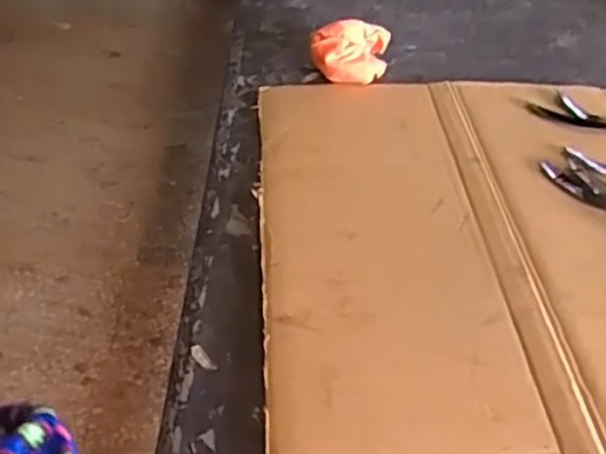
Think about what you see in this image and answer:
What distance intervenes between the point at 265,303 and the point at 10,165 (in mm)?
1593

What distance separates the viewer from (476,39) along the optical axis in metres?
0.745

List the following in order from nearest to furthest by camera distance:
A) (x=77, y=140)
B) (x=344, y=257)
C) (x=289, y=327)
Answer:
1. (x=289, y=327)
2. (x=344, y=257)
3. (x=77, y=140)

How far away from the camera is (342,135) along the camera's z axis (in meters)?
0.563

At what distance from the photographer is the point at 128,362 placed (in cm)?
131.5

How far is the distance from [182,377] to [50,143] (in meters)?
1.621

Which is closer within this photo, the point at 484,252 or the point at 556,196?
the point at 484,252

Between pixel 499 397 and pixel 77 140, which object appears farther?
pixel 77 140

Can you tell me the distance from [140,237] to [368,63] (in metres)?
1.103

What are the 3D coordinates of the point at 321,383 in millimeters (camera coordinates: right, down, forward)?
(11, 93, 379)

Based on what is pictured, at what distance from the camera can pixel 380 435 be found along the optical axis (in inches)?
14.08

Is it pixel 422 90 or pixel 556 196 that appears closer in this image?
pixel 556 196

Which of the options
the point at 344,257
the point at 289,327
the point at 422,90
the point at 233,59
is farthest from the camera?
the point at 233,59

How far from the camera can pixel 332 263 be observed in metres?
0.450

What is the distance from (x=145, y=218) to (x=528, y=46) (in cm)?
114.1

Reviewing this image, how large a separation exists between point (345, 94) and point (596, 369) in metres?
0.339

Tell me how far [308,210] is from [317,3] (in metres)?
0.399

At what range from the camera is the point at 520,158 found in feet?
1.800

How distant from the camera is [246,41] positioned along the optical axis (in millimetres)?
722

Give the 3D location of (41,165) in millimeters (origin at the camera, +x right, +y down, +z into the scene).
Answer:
(-736, -173, 1793)

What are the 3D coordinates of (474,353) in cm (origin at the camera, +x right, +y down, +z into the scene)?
(10.8, 8.0, 40.1)

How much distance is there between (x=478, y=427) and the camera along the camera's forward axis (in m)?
0.365

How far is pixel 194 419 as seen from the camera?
0.371 metres
